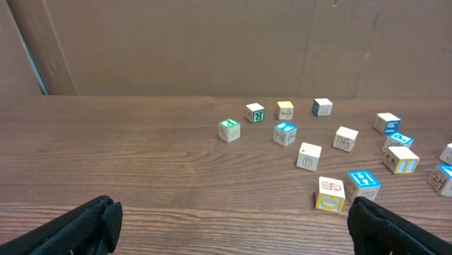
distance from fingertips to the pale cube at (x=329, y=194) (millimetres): 228
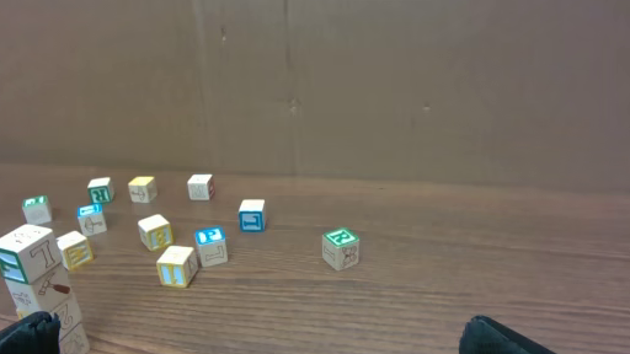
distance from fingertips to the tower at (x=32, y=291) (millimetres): 259
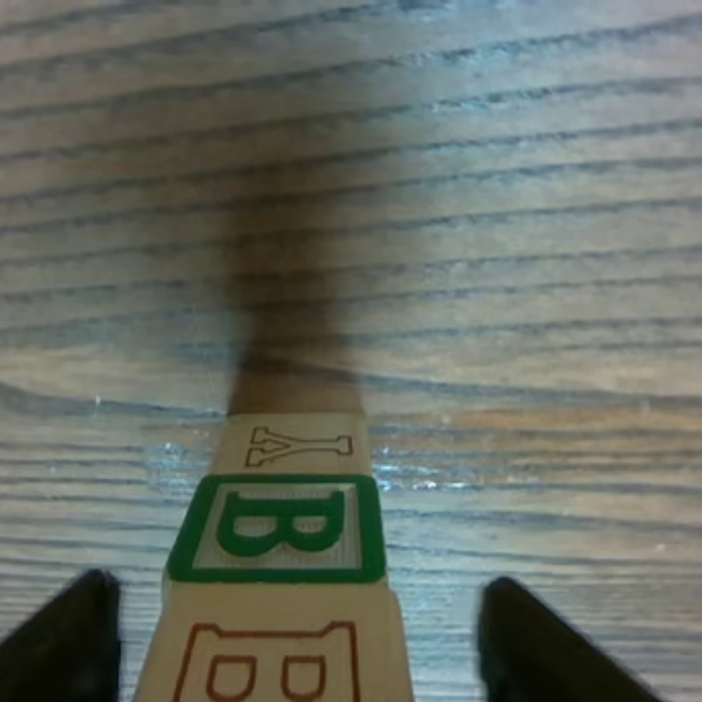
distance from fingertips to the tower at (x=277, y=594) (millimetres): 17
